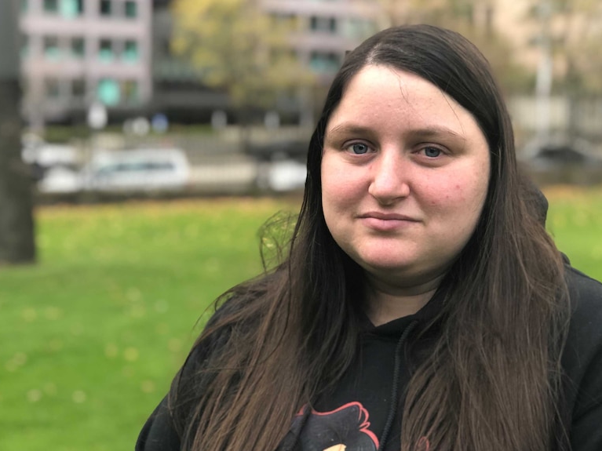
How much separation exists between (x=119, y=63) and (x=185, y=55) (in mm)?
12149

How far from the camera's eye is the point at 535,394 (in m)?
1.69

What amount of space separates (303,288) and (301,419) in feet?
0.96

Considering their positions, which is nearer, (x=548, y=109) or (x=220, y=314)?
(x=220, y=314)

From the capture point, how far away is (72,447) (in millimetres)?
4865

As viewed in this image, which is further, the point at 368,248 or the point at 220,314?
the point at 220,314

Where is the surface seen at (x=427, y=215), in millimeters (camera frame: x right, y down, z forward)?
(230, -19, 1720)

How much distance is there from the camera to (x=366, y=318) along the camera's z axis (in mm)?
1970

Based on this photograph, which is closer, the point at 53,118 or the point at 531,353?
the point at 531,353

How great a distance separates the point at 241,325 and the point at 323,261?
0.79 feet

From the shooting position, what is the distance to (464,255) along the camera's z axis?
72.2 inches

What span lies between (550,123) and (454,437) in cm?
4545

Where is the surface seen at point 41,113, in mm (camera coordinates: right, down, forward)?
(-15178, -6577, 55488)

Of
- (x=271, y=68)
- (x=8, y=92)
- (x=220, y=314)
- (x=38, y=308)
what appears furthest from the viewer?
(x=271, y=68)

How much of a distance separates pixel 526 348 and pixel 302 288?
512 millimetres

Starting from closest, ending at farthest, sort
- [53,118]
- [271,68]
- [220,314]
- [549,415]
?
[549,415]
[220,314]
[271,68]
[53,118]

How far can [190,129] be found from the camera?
55.6 m

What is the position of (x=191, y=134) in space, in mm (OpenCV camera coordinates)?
(-4819, -4022, 41819)

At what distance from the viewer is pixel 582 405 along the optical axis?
1695mm

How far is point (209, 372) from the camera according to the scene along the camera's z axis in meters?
2.05

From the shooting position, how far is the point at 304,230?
2.06 metres

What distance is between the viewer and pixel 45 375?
6.03 metres

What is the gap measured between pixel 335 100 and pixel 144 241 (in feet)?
38.4
